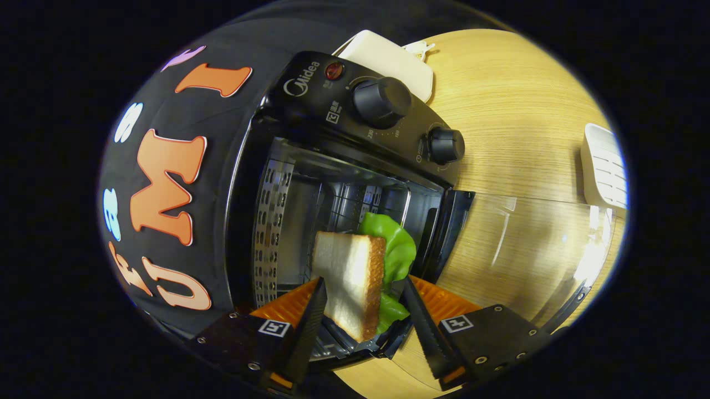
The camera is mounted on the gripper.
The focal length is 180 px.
The spot at (299, 240) is how far from the camera? Answer in metres.
=> The spot at (299, 240) has a depth from the camera of 0.301 m.
The spot at (502, 213) is how far from the camera? Answer in metres.
=> The spot at (502, 213) appears at a camera distance of 0.135 m.
Tell me if the spot at (331, 110) is farther away than the spot at (375, 312). True or false?
=> false
Which is at less depth: the spot at (478, 191) or the spot at (259, 114)?
=> Checking the spot at (478, 191) against the spot at (259, 114), the one with less depth is the spot at (259, 114).
Report the point-to-point distance between the spot at (212, 242) and the spot at (259, 114). Answer in metres.
=> Taking depth into account, the spot at (212, 242) and the spot at (259, 114) are 0.564 m apart.
distance from camera to the spot at (212, 242)? Answer in metres.
=> Seen from the camera, the spot at (212, 242) lies at a depth of 0.410 m.
